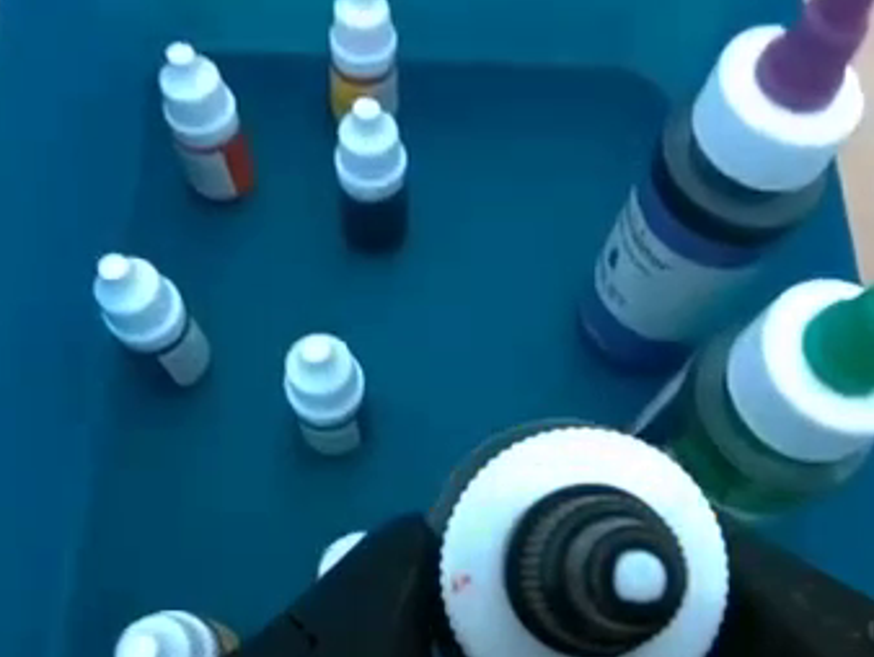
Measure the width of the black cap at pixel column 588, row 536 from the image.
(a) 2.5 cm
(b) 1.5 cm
b
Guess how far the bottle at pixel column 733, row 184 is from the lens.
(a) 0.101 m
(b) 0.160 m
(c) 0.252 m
b
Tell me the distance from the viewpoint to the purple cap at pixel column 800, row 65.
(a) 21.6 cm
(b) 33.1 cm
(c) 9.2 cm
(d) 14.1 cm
d
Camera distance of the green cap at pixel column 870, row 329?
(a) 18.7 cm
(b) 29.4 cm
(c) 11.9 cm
c
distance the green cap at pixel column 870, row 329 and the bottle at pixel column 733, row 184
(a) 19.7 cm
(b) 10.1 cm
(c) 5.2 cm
c
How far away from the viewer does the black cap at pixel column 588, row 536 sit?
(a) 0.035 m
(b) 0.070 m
b
